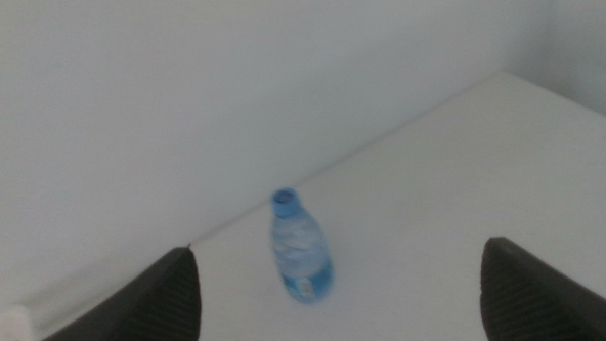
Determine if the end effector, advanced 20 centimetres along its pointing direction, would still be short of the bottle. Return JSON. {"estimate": true}
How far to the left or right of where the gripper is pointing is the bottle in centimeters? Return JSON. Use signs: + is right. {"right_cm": -3.3}
